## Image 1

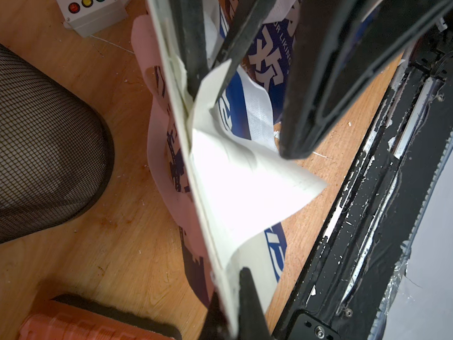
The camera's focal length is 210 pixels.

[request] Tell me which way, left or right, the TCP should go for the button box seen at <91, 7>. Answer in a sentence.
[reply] I'm going with left.
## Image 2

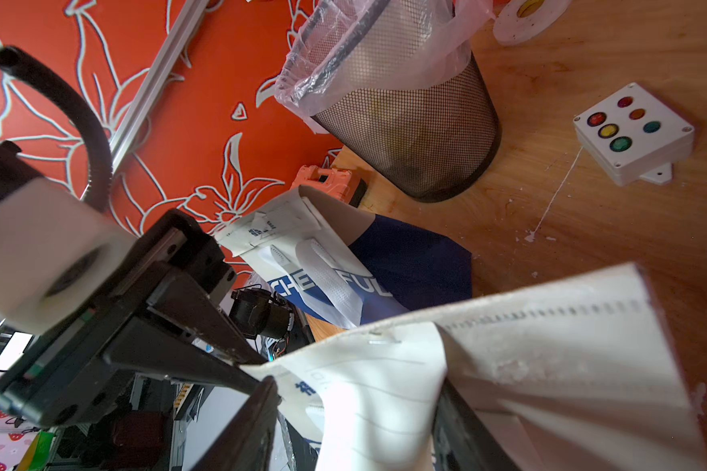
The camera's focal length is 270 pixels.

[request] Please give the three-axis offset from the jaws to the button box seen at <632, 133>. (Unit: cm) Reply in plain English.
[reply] To get to the button box seen at <632, 133>: 27.2 cm to the right, 5.3 cm up and 21.8 cm forward.
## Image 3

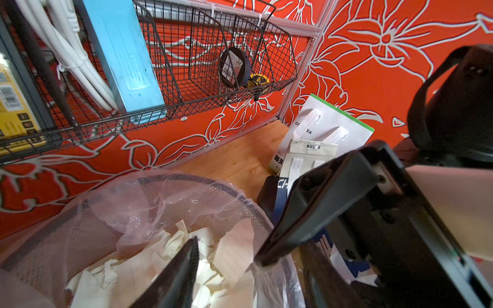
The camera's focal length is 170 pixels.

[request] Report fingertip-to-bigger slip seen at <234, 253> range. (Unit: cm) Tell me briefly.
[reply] 13.3 cm, roughly.
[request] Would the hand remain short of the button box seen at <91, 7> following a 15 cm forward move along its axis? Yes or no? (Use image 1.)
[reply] yes
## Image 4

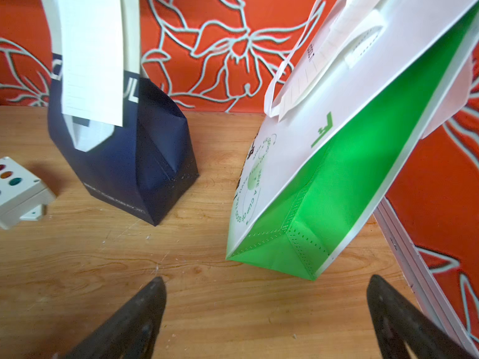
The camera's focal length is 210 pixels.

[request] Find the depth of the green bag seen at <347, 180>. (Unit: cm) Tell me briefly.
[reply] Somewhere near 16.7 cm.
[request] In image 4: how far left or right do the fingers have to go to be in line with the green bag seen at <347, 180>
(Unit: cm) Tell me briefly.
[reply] Around 6.3 cm to the right.
